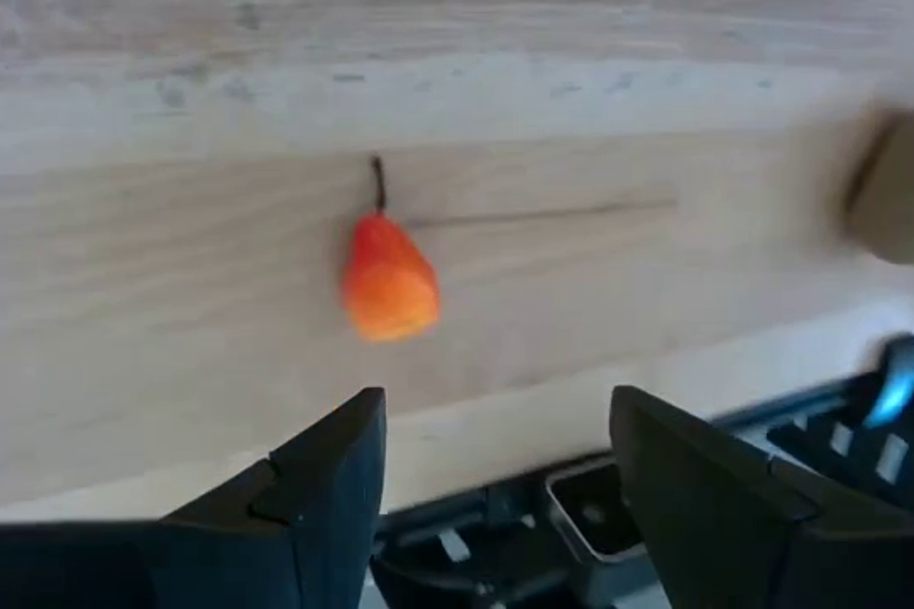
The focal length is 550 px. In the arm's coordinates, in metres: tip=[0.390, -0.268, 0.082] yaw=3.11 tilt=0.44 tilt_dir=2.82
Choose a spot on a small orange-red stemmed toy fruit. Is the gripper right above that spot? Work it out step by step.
Small orange-red stemmed toy fruit: at (391, 286)
Spot straight below the gripper: (396, 290)
Gap right in the picture: about -0.001 m
Gap up in the picture: about 0.001 m
Picture right, in the arm's axes = (cos(yaw), sin(yaw)) = (cos(3.11), sin(3.11)) = (-1.000, 0.032)
Picture up, in the arm's axes = (-sin(yaw), cos(yaw)) = (-0.032, -1.000)
Move = gap right * picture right + gap up * picture up = -0.001 * (-1.000, 0.032) + 0.001 * (-0.032, -1.000) = (0.001, -0.001) m
Target = tip + move = (0.390, -0.268) + (0.001, -0.001) = (0.391, -0.269) m
Length of the move = sqrt(0.001^2 + (-0.001)^2) = 0.001 m
Lined up (within 0.02 m)? 0.001 < 0.02, so yes
